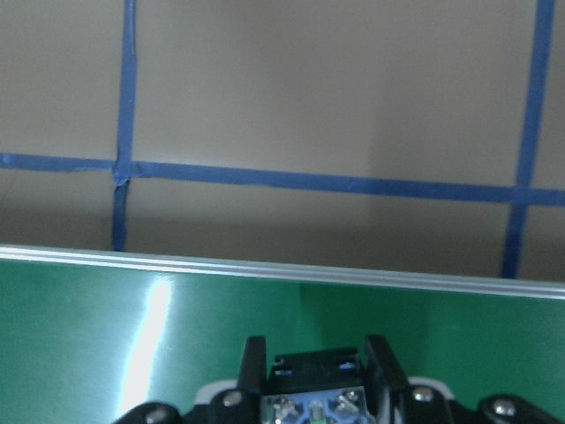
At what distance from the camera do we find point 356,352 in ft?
0.519

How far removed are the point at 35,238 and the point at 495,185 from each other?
0.292 meters

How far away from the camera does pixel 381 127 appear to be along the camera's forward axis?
247 millimetres

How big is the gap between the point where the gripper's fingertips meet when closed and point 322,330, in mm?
29

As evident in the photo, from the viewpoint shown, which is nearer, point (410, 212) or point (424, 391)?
point (424, 391)

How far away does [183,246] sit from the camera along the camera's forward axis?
0.861ft

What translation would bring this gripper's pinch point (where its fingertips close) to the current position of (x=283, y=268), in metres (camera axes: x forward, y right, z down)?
(0.036, -0.012, -0.031)

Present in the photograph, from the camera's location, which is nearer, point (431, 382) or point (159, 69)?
point (431, 382)

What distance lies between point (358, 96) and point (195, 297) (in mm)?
149

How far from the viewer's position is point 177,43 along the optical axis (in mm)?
251

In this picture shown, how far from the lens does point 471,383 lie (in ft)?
0.605

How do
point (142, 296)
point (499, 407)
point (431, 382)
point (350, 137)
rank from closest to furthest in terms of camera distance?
point (499, 407) < point (431, 382) < point (142, 296) < point (350, 137)

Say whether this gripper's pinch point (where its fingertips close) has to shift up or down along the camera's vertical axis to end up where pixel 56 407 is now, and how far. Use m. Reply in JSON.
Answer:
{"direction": "down", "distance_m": 0.039}

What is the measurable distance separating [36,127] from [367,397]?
0.826ft

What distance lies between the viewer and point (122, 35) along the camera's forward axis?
0.828 ft

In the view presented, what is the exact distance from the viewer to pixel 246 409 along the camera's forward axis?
0.352 ft

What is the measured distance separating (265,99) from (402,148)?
88 mm

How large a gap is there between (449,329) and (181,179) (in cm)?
17.4

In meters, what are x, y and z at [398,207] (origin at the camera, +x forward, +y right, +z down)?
(0.250, 0.070, -0.003)

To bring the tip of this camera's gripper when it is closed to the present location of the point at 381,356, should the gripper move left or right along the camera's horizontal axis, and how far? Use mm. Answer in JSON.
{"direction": "right", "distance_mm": 21}

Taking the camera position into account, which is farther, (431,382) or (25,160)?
(25,160)

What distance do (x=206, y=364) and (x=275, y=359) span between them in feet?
0.170

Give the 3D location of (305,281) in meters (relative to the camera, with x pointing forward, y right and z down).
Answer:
(0.187, 0.009, 0.032)

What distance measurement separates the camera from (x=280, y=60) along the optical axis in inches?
9.73

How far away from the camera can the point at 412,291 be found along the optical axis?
18.3cm

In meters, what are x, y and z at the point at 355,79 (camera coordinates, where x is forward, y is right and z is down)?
(0.245, 0.042, -0.079)

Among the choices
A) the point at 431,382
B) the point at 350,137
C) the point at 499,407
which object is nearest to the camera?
the point at 499,407
